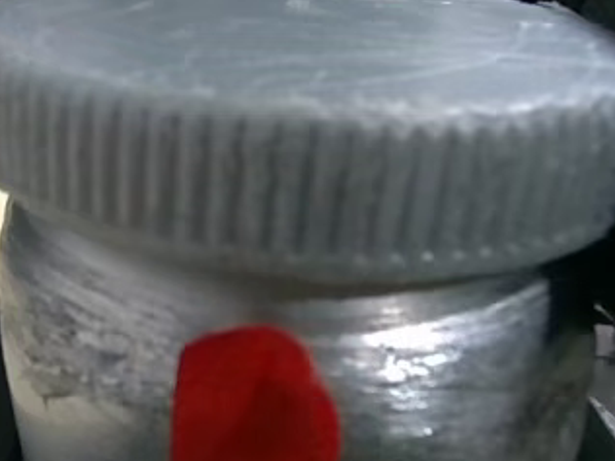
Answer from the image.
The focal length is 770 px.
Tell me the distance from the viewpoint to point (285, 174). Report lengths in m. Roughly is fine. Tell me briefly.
Looking through the camera, point (285, 174) is about 0.05 m away.
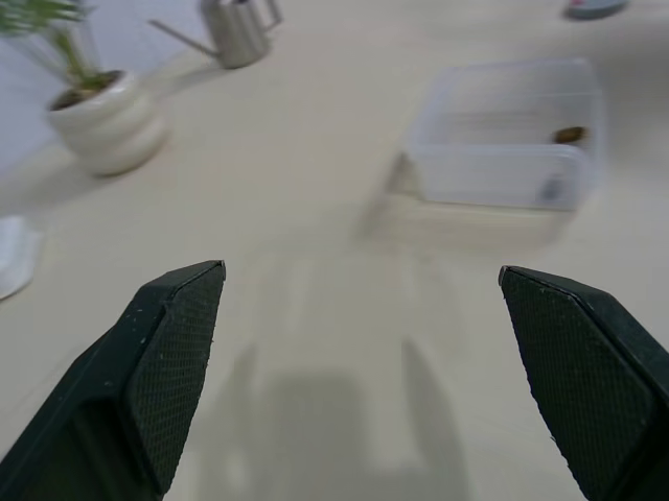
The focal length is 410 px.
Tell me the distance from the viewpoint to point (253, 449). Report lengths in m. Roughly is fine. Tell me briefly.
Looking through the camera, point (253, 449) is about 0.19 m away.
